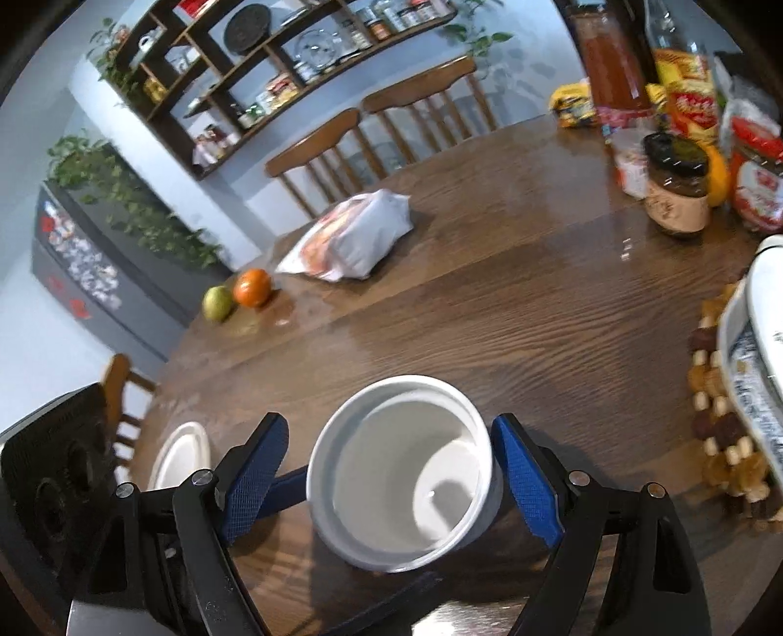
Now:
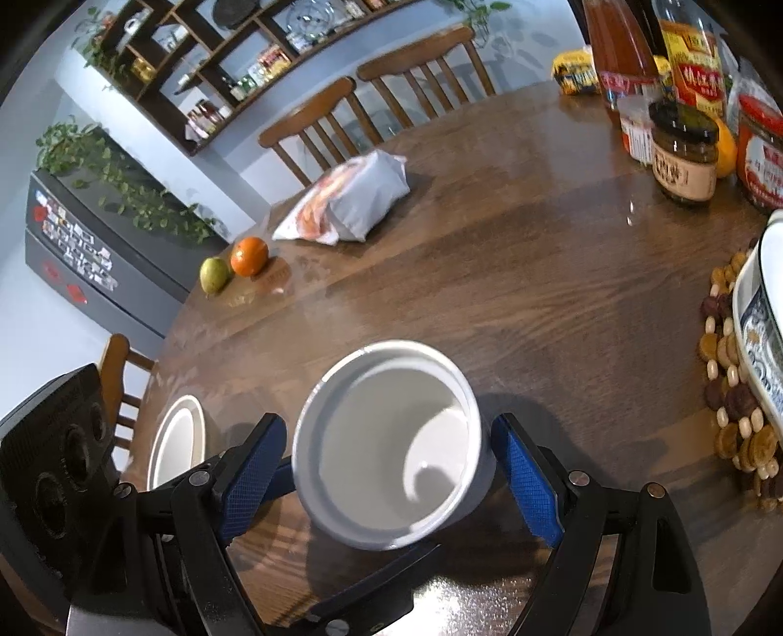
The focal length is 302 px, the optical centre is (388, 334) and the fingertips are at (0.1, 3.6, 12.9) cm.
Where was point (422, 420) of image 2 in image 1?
[431, 451]
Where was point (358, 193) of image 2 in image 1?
[361, 233]
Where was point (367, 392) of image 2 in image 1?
[379, 425]
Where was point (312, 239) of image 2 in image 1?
[316, 275]
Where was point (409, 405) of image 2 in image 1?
[418, 437]
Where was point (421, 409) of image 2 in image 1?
[430, 441]
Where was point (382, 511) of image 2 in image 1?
[394, 536]
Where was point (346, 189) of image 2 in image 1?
[349, 227]
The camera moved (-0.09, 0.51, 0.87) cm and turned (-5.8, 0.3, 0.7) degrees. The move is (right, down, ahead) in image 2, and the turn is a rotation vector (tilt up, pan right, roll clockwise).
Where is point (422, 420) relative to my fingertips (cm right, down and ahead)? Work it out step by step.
Match in image 1: (431, 451)
Lens distortion: small
With the camera's turn undone = (431, 451) rotated by (5.8, -0.3, -0.7) degrees = (429, 416)
Shift in x = 429 - 422 = 7 px, too small to triangulate
Depth ~ 14.2 cm
Right of the camera = (x - centre x) * depth / focal length = (422 - 388) * 14.2 / 302 = 1.6 cm
Down from the camera = (y - centre y) * depth / focal length = (420 - 334) * 14.2 / 302 = 4.0 cm
Offset = (right, down, depth) - fingertips = (1.6, 4.0, 14.2) - (0.1, 3.6, 12.9) = (1.5, 0.4, 1.3) cm
Is that point where the fingertips would close? maybe
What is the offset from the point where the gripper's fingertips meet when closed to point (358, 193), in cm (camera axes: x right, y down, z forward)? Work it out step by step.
Match in image 1: (361, 233)
Lens distortion: small
With the camera's turn undone = (361, 233) rotated by (5.8, -0.3, -0.7) degrees = (357, 198)
Shift in y = 198 - 193 = 5 px, too small to triangulate
Depth ~ 26.1 cm
Right of the camera ~ -2.9 cm
Down from the camera ~ -13.2 cm
Offset = (right, down, depth) - fingertips = (-2.9, -13.2, 26.1) - (0.1, 3.6, 12.9) = (-3.0, -16.8, 13.2) cm
Is that point where the fingertips would close? no
